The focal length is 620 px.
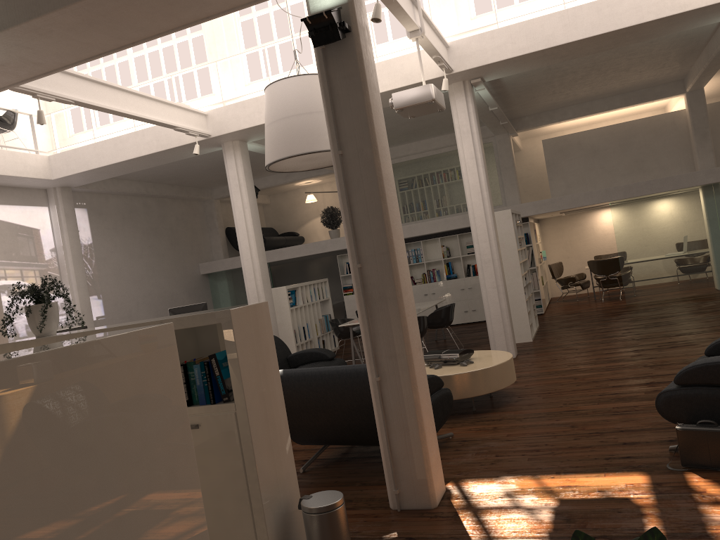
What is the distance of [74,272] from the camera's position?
1434cm

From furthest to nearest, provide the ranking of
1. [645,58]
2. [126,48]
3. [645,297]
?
[645,297]
[645,58]
[126,48]

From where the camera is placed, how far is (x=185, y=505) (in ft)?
11.5

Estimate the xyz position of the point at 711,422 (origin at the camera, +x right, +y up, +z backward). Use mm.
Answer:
(2811, -1218, -4990)

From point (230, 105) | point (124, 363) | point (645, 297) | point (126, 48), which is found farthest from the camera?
point (645, 297)

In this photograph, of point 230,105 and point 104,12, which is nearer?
point 104,12

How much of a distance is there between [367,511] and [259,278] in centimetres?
793

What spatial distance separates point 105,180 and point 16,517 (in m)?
14.5

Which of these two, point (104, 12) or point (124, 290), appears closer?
point (104, 12)

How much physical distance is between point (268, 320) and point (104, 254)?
1252 cm

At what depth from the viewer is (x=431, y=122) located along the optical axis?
1564 cm

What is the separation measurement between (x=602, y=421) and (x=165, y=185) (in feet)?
47.9

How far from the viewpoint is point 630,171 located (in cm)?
1657

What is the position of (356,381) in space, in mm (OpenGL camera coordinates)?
(-36, -1049, -5872)

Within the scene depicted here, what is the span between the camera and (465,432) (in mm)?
7071

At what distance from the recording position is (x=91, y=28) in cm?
658

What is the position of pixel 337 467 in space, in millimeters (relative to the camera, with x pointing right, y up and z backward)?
(-241, -2088, -6578)

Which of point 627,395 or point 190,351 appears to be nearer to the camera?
point 190,351

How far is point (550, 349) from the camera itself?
11.4 meters

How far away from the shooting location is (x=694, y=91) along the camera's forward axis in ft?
50.7

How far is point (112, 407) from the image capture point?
3.11m

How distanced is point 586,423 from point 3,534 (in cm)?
573

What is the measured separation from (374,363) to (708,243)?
42.8 ft
